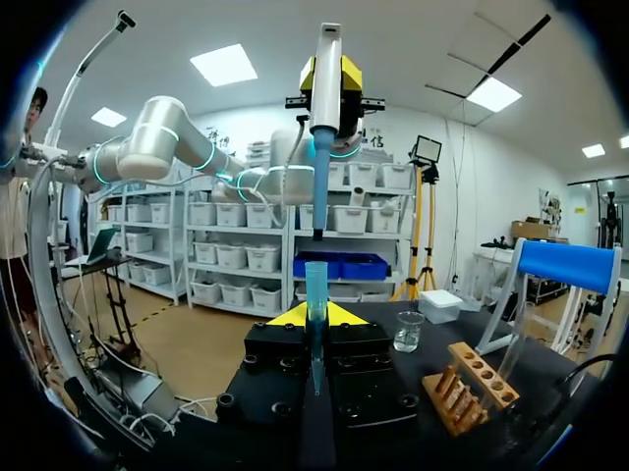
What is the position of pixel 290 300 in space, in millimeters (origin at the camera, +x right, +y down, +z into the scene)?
(-270, 686, 1890)

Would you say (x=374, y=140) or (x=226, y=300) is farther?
(x=374, y=140)

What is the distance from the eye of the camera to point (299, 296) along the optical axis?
1.939 meters

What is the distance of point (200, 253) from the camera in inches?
78.70

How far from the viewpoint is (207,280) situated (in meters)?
2.216

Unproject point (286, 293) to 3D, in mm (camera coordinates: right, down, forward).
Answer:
(-304, 614, 1881)

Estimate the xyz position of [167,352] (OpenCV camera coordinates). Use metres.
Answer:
(-1.177, 0.966, 1.071)

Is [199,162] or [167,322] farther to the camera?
[167,322]

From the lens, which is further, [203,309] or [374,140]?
[374,140]

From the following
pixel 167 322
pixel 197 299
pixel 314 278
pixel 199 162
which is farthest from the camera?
pixel 197 299

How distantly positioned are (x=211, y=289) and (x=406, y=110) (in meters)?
3.220

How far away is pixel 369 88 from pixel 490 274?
293.7cm

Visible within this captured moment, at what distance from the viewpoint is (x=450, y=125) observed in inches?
88.34

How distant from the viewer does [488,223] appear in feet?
7.360

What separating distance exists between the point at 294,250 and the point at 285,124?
5.215ft

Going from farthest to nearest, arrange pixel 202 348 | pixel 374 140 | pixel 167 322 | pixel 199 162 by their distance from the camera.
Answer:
pixel 374 140 → pixel 167 322 → pixel 202 348 → pixel 199 162

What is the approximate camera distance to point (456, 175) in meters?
2.256

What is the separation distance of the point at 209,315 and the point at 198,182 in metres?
1.443

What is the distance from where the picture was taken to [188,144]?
1.393 ft

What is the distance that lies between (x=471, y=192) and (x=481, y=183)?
0.920 feet

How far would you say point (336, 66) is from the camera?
0.148 meters

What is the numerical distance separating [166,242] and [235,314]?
1.574 m

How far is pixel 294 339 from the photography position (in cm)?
7.9
